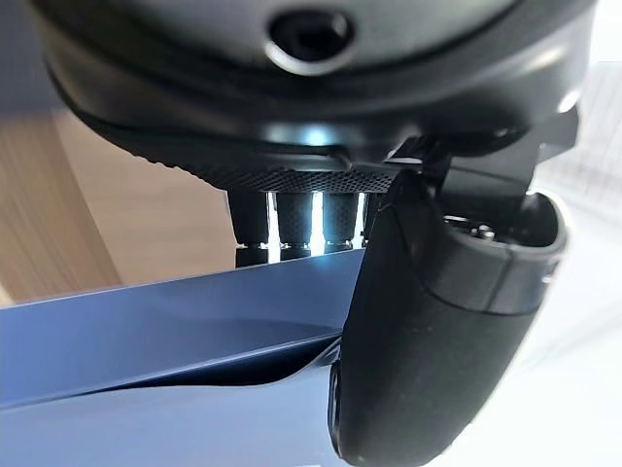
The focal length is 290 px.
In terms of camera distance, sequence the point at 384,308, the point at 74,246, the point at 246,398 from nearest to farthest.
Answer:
the point at 384,308 < the point at 246,398 < the point at 74,246

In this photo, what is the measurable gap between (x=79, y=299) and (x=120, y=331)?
0.020 metres

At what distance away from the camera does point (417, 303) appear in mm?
63

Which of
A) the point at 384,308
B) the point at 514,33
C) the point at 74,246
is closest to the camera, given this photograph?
the point at 514,33

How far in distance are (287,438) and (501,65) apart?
4.85 inches

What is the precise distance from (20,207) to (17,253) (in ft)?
0.227

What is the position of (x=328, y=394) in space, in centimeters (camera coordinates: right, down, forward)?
(0.1, 4.8, 9.4)

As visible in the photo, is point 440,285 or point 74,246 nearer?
point 440,285

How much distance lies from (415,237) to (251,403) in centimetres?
7.6

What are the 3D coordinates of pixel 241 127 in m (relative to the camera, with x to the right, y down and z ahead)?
(-0.017, -0.023, 0.059)

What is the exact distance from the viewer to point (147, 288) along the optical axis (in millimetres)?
104

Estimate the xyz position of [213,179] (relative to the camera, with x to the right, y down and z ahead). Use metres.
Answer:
(-0.033, -0.019, 0.087)

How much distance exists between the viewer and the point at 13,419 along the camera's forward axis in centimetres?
8.9

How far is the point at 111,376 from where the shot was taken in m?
0.093

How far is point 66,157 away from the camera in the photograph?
528 mm

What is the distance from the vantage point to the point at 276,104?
0.055 metres

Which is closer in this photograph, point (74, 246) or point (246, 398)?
point (246, 398)

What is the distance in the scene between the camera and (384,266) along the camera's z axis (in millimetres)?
68

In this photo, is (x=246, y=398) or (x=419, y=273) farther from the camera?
(x=246, y=398)

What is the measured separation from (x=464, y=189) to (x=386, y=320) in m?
0.034

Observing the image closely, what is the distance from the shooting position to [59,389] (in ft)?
0.297

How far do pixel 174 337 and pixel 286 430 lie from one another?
51 mm

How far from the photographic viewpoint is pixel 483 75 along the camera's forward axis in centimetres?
4.9
